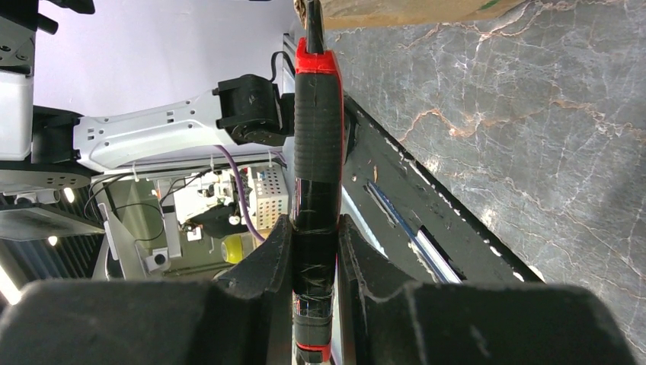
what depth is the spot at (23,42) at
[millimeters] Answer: 238 millimeters
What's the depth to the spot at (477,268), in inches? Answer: 9.3 inches
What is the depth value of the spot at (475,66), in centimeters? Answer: 21.5 centimeters
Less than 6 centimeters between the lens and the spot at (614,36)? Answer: No
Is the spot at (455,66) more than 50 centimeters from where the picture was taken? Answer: No
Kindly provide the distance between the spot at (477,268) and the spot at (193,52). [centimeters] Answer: 66.4 centimeters
